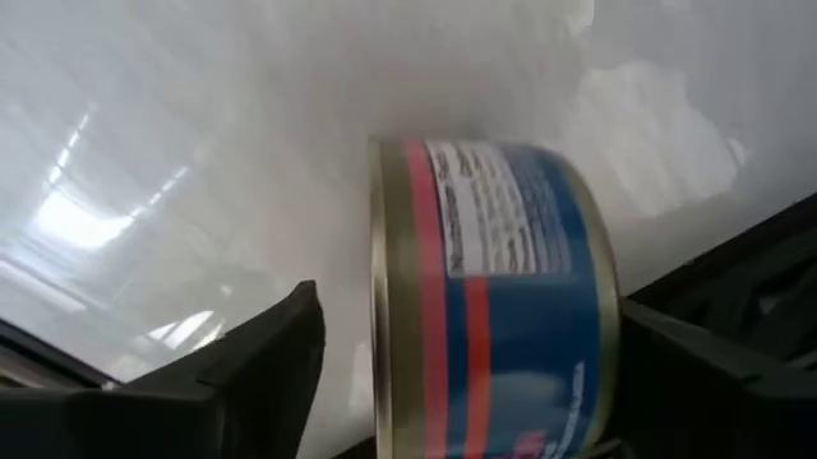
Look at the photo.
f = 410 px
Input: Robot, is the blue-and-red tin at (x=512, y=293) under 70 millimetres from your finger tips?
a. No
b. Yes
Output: b
